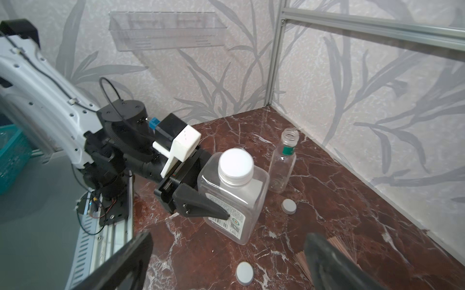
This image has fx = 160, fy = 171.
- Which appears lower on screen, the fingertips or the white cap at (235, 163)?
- The fingertips
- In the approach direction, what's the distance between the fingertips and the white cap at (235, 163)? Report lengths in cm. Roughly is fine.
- 9 cm
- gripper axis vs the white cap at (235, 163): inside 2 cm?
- Yep
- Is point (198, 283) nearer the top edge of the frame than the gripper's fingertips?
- Nope
